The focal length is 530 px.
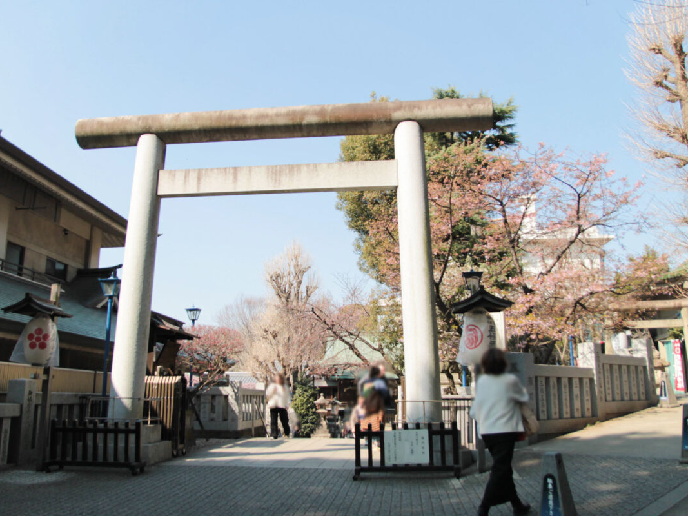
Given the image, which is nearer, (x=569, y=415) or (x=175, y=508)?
(x=175, y=508)

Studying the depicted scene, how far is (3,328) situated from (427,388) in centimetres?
1089

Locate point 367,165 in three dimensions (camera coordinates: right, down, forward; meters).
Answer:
(0.46, -1.78, 10.30)

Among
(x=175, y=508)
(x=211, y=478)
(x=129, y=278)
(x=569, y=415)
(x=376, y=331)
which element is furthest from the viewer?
(x=376, y=331)

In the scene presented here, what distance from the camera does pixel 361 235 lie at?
100 feet

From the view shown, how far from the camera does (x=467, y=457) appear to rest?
896 centimetres

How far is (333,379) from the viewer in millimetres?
35681

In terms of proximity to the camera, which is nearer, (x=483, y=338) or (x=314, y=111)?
(x=483, y=338)

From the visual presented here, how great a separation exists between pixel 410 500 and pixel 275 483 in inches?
86.4

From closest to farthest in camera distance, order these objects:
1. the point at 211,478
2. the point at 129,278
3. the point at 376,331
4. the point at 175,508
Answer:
the point at 175,508
the point at 211,478
the point at 129,278
the point at 376,331

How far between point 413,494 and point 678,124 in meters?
18.2

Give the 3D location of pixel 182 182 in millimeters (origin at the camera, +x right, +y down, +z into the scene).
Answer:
(-3201, -1500, 10508)

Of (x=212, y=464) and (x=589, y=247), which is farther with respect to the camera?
(x=589, y=247)

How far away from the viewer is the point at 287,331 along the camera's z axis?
30.9 m

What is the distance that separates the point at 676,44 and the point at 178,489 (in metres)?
20.9

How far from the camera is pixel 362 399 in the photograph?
5.11 metres

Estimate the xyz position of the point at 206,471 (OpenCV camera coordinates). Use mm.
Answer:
(-2331, 3616, 9026)

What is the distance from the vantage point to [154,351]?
19242mm

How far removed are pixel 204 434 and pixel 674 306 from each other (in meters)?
17.2

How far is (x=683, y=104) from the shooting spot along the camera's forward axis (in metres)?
19.4

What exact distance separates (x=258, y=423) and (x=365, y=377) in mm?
13873

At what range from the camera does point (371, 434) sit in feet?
27.5

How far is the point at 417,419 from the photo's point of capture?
9.00 meters
